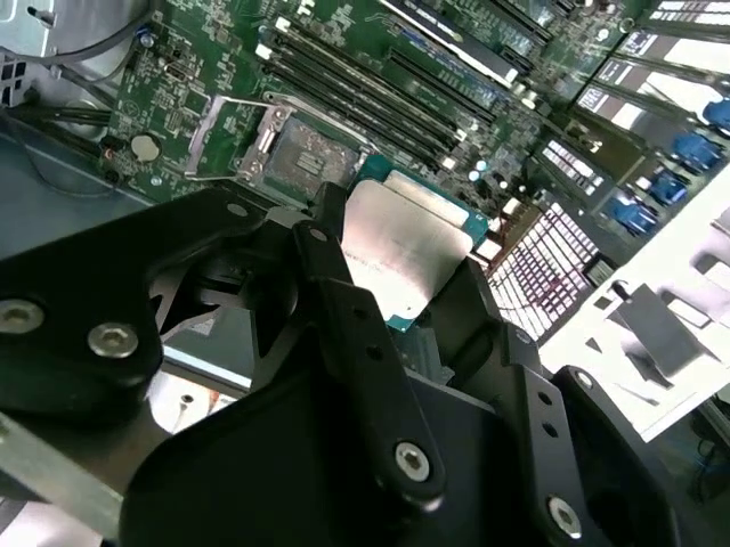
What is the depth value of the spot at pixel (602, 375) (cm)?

The spot at pixel (602, 375) sits about 49.3 centimeters away.

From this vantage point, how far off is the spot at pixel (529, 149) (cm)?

It's about 34.6 centimeters away.

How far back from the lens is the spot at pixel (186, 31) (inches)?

The depth is 11.9 inches.

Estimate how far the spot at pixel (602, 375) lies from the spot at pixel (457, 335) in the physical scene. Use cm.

I'd say 43.5 centimeters.

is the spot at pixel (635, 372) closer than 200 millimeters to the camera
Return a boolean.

false

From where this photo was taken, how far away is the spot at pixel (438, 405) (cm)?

It's about 8.6 centimeters away.

